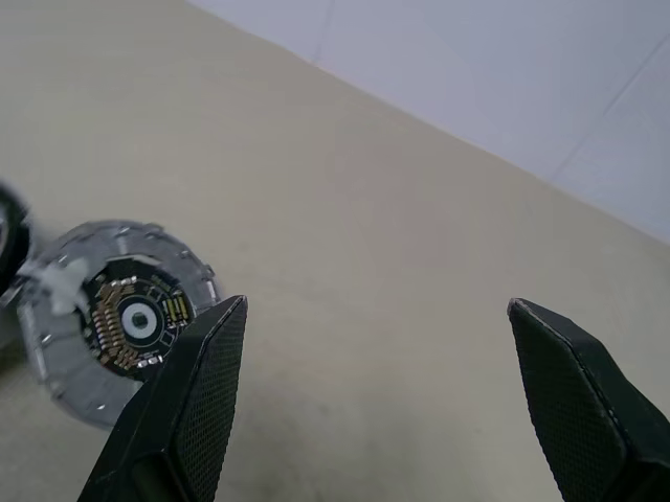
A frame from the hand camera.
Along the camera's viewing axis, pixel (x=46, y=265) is 150 mm out.
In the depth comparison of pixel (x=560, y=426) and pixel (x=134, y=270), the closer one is pixel (x=560, y=426).
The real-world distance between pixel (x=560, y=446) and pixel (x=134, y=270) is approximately 154 mm.
